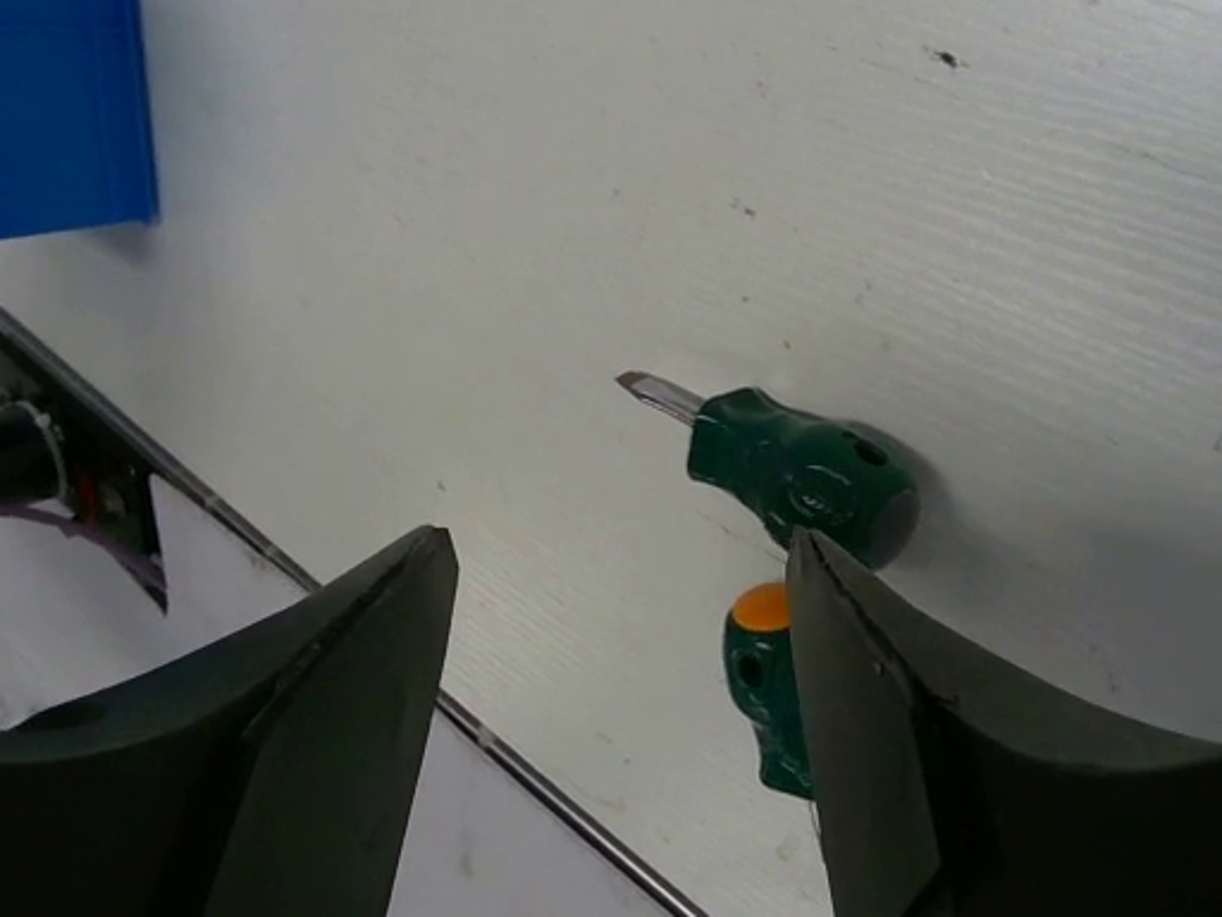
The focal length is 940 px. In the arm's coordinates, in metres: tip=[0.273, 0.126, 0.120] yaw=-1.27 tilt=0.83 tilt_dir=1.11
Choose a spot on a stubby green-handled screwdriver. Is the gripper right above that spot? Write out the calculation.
Stubby green-handled screwdriver: at (805, 471)
Spot straight below the gripper: (909, 396)
Offset right in the image ≈ -0.013 m
Offset up in the image ≈ -0.015 m
Image right, in the arm's axes = (cos(yaw), sin(yaw)) = (cos(-1.27), sin(-1.27)) = (0.296, -0.955)
Image up, in the arm's axes = (-sin(yaw), cos(yaw)) = (0.955, 0.296)
Move = offset right × image right + offset up × image up = -0.013 × (0.296, -0.955) + (-0.015) × (0.955, 0.296) = (-0.018, 0.008) m
New position = tip + move = (0.273, 0.126) + (-0.018, 0.008) = (0.255, 0.134) m
Length of the move = √((-0.018)² + 0.008²) = 0.01970 m
Lined up (within 0.02 m)? 0.01970 < 0.02, so yes
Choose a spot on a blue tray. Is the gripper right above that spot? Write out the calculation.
Blue tray: at (20, 46)
Spot straight below the gripper: (909, 396)
Offset right in the image ≈ -0.359 m
Offset up in the image ≈ 0.088 m
Image right, in the arm's axes = (cos(yaw), sin(yaw)) = (cos(-1.27), sin(-1.27)) = (0.296, -0.955)
Image up, in the arm's axes = (-sin(yaw), cos(yaw)) = (0.955, 0.296)
Move = offset right × image right + offset up × image up = -0.359 × (0.296, -0.955) + 0.088 × (0.955, 0.296) = (-0.022, 0.369) m
New position = tip + move = (0.273, 0.126) + (-0.022, 0.369) = (0.251, 0.495) m
Length of the move = √((-0.022)² + 0.369²) = 0.370 m
Lined up (within 0.02 m)? 0.370 ≥ 0.02, so no
